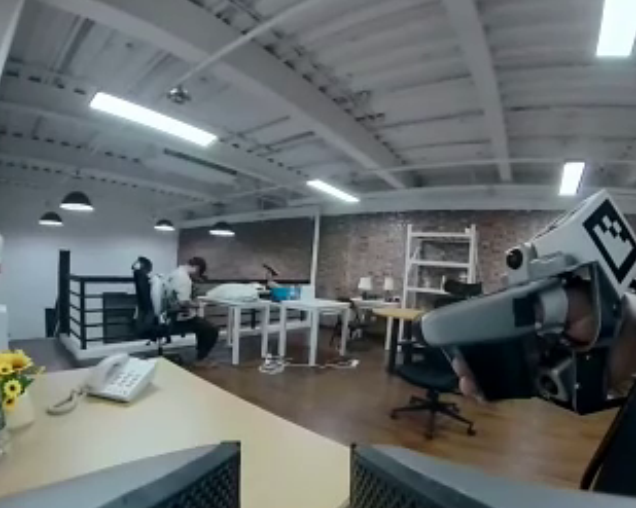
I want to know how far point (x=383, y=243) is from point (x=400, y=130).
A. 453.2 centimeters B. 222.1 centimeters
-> B.
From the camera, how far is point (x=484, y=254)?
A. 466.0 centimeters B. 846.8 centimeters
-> A.
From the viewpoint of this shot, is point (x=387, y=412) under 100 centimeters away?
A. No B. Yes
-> A.
